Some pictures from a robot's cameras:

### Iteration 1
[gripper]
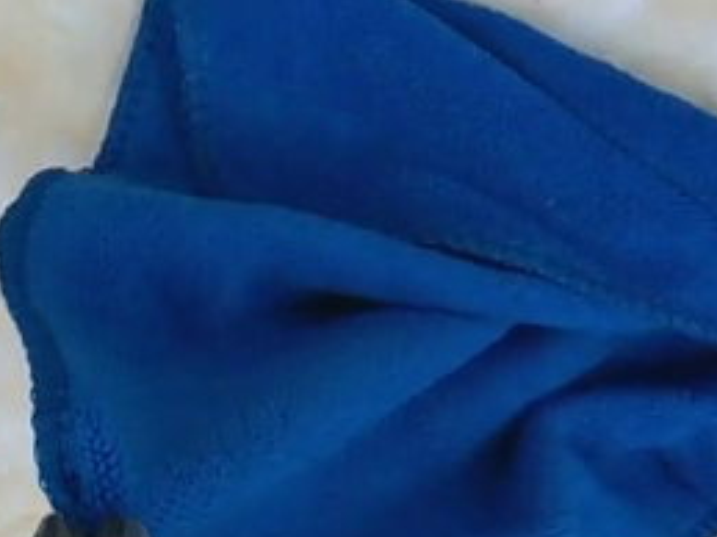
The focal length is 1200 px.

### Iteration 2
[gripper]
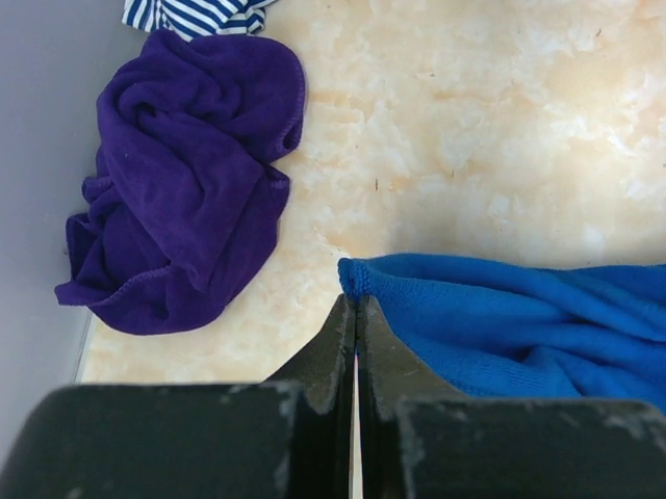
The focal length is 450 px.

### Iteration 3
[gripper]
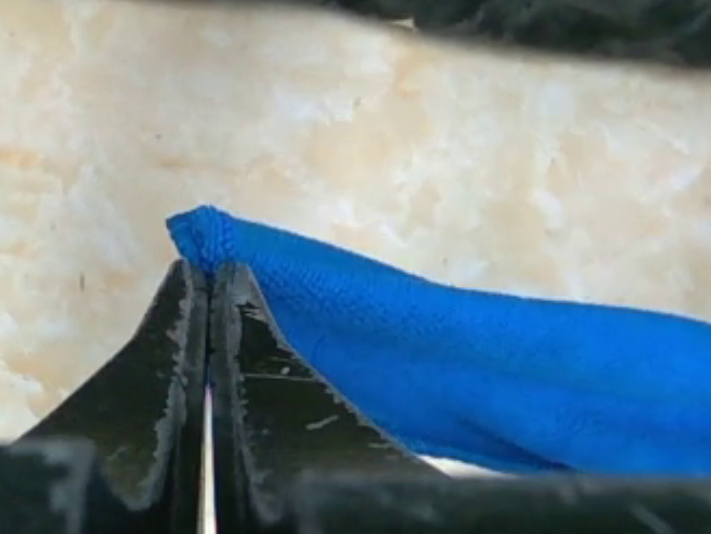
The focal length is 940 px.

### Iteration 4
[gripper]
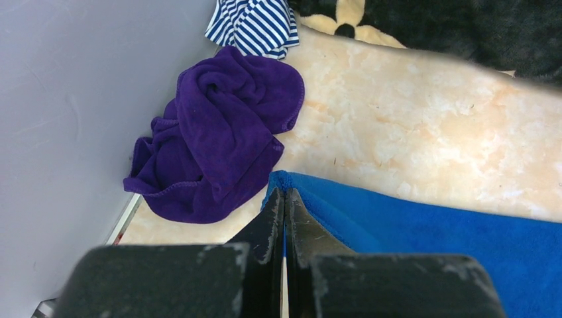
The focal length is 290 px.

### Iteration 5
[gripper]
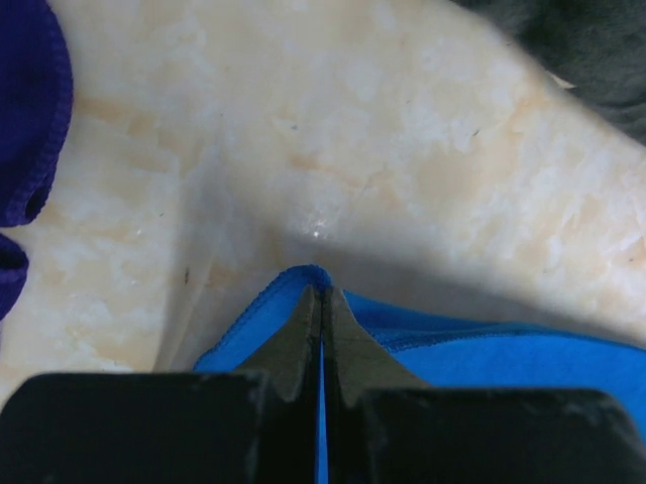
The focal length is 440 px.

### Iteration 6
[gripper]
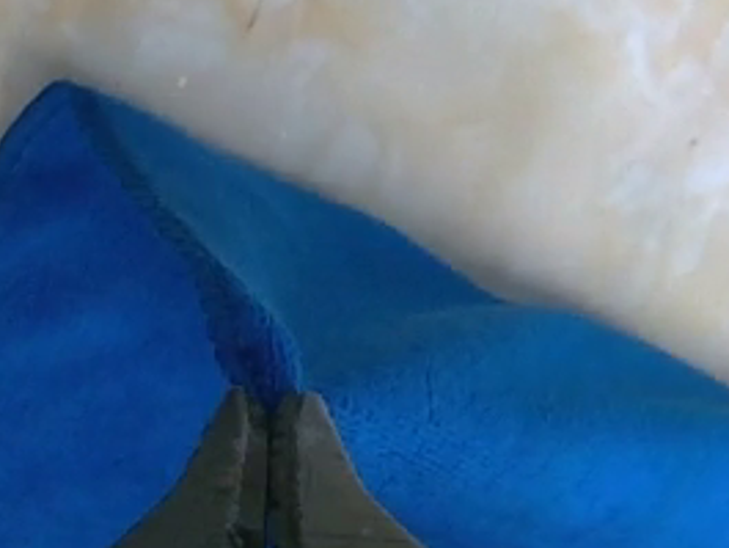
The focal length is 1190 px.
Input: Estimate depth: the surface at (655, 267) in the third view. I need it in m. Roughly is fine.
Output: It's 0.55 meters away.
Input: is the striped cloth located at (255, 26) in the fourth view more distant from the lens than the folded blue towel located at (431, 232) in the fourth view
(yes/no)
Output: yes
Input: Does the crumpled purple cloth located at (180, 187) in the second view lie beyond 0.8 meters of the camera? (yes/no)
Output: no
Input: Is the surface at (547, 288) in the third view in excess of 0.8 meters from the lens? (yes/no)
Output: no
